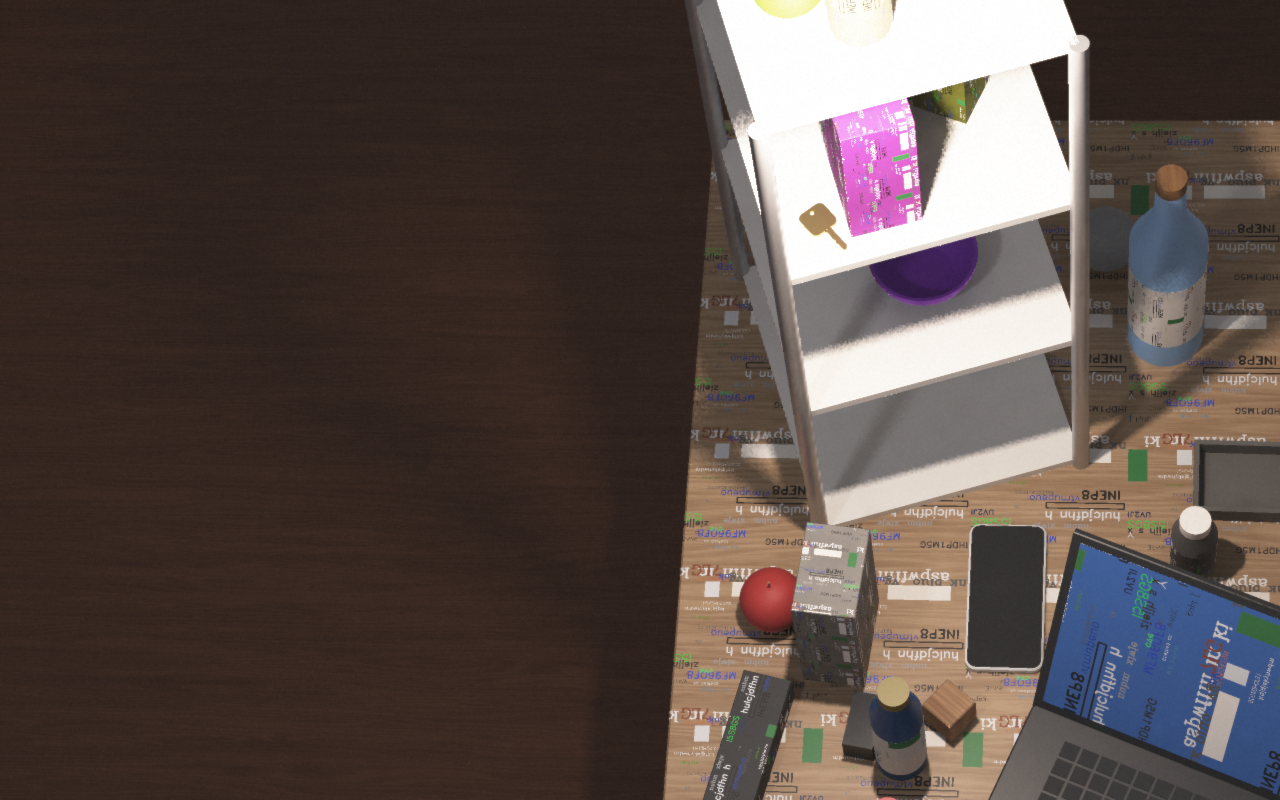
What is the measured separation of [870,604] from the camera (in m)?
3.313

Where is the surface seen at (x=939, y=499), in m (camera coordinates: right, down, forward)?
(0.299, 0.099, 3.426)

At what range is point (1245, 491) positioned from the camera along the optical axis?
3.391 m

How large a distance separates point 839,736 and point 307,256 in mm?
1575

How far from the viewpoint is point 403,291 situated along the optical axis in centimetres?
461.7

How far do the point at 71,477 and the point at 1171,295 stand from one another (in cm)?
175.8

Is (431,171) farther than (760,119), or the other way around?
(431,171)

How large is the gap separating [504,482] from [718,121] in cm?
124.1

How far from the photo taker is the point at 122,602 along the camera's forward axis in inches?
174.97

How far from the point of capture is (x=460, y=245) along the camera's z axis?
182.73 inches

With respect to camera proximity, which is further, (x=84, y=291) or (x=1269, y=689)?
(x=84, y=291)

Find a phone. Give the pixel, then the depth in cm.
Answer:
(1006,598), 336.1 cm

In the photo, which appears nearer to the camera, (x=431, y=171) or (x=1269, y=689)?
(x=1269, y=689)

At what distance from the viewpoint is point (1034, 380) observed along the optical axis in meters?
3.469

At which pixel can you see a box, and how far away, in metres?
(875, 166), 2.908 metres

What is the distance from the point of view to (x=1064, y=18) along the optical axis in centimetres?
279.0

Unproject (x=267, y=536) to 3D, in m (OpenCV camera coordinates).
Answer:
(-0.485, 0.178, 4.465)

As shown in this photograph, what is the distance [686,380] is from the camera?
4503 mm

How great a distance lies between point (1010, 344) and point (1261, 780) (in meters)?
0.473
